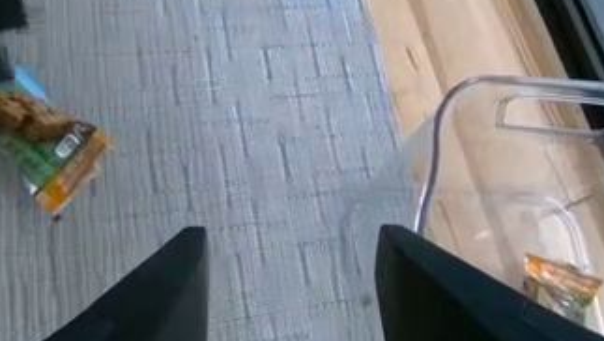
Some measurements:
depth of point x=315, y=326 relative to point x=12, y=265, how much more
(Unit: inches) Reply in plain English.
It's 1.6 inches farther away.
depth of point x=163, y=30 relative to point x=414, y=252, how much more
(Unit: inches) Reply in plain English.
It's 8.8 inches farther away.
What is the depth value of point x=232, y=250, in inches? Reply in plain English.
11.7 inches, roughly.
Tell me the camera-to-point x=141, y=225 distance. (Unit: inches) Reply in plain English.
Roughly 11.2 inches from the viewpoint.
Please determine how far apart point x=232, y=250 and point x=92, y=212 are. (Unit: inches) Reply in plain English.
Around 2.7 inches.
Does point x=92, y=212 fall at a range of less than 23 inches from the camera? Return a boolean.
true
